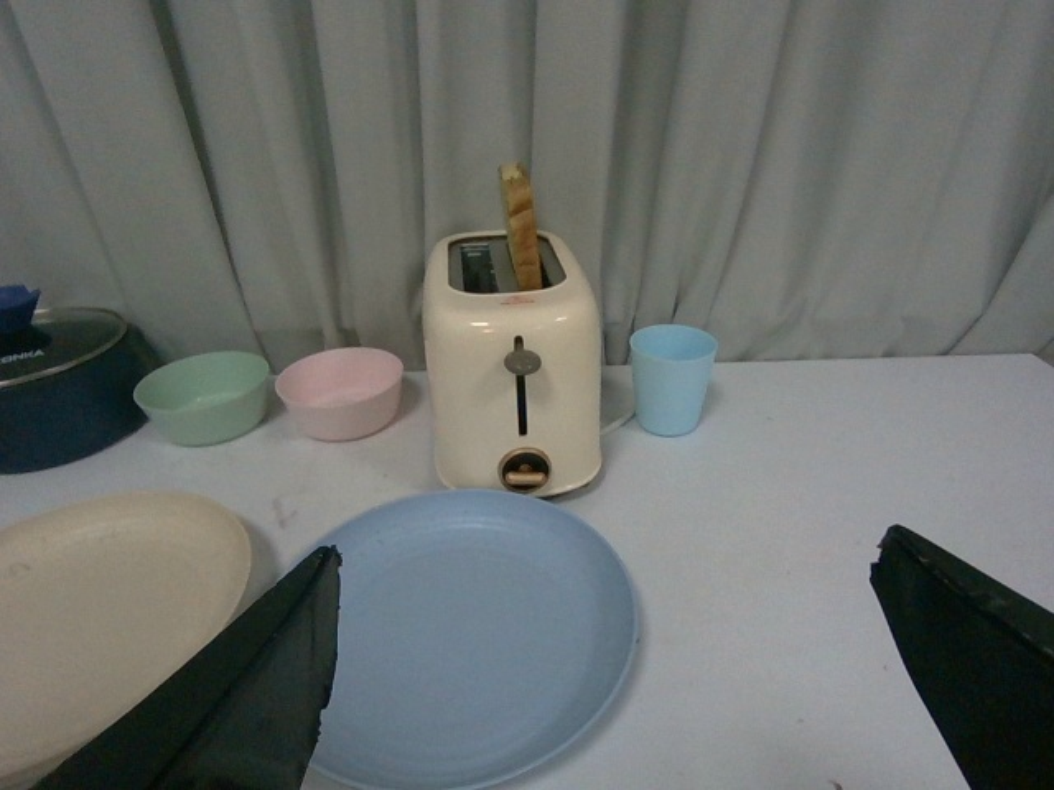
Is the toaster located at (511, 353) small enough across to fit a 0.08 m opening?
nope
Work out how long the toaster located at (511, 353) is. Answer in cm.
18.0 cm
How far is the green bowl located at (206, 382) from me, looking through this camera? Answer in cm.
65.8 cm
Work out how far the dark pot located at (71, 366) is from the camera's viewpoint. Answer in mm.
551 mm
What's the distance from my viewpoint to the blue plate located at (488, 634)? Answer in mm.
403 mm
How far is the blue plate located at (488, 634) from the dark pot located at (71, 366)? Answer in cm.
42.9 cm
